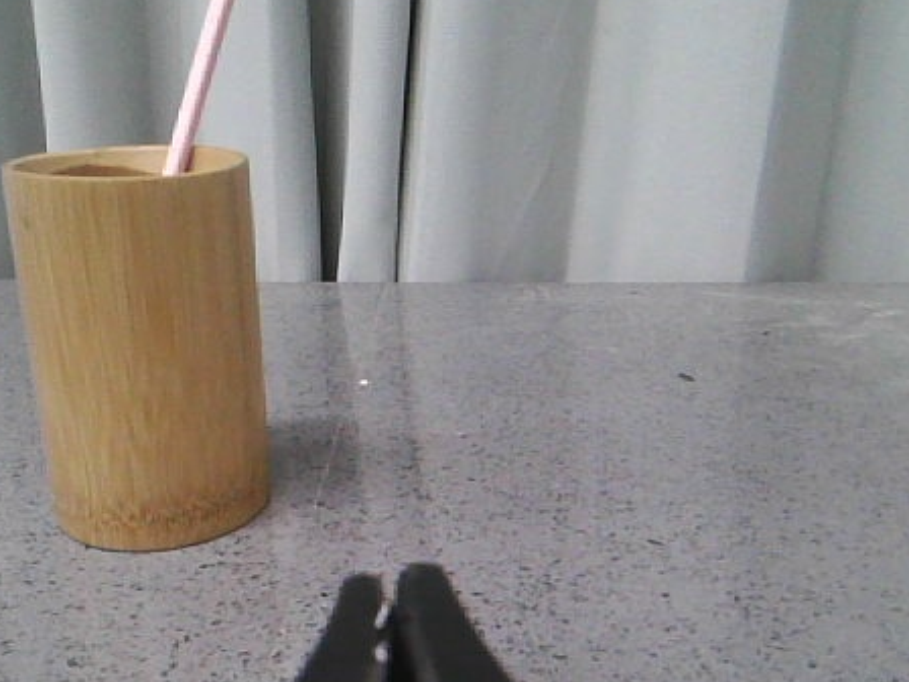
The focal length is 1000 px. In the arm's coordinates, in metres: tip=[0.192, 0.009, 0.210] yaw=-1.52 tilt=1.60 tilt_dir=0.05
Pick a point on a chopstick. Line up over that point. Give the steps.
Chopstick: at (214, 41)
Where the gripper would land: below the image
Offset right in the image ~ -0.064 m
Offset up in the image ~ 0.291 m
Image right, in the arm's axes = (cos(yaw), sin(yaw)) = (cos(-1.52), sin(-1.52)) = (0.051, -0.999)
Image up, in the arm's axes = (-sin(yaw), cos(yaw)) = (0.999, 0.051)
Move = offset right * image right + offset up * image up = -0.064 * (0.051, -0.999) + 0.291 * (0.999, 0.051) = (0.287, 0.079) m
Target = tip + move = (0.192, 0.009) + (0.287, 0.079) = (0.479, 0.088) m
Length of the move = sqrt(0.287**2 + 0.079**2) = 0.298 m
Lined up before the move (within 0.02 m)? 0.298 >= 0.02, so no
